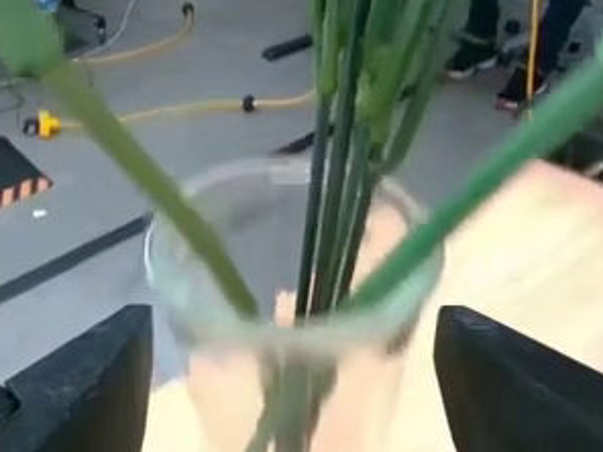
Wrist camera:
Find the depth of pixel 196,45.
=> 3067 millimetres
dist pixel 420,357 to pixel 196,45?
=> 2984 millimetres
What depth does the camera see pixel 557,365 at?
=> 86 millimetres
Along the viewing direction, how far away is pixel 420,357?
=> 276 millimetres
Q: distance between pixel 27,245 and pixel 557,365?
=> 1994 millimetres
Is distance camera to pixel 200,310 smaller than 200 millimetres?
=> yes
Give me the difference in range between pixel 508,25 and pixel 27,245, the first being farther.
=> 814 millimetres
